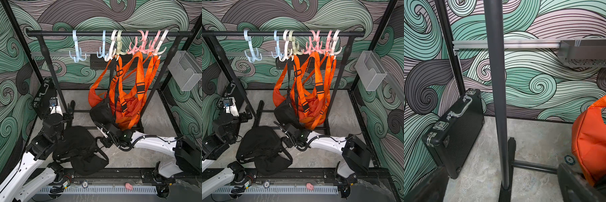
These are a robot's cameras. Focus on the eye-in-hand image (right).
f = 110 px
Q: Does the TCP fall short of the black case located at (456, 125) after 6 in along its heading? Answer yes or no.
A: yes
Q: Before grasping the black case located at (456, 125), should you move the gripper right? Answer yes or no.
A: no
